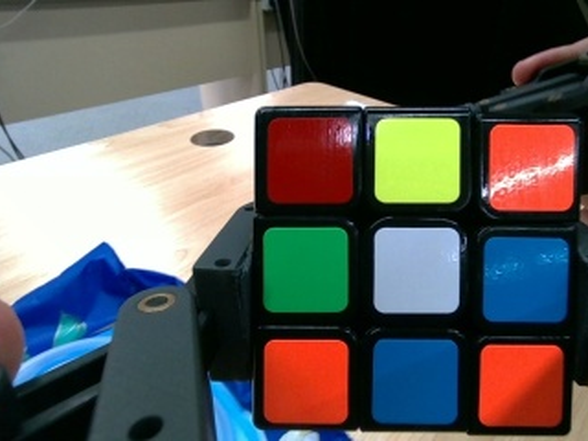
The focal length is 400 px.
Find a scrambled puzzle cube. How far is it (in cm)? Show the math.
Position in the image: (418, 203)
Edge pixels: (252, 264), (573, 272)
Size in the image = sqrt((573 - 252)^2 + (272 - 264)^2) = 321 px
True size ≈ 5.8 cm
Depth = focal length * true size / size in the image = 400 * 5.8 / 321 = 7.2 cm
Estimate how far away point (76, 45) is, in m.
1.322
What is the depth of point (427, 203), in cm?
7.3
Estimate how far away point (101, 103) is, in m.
1.447
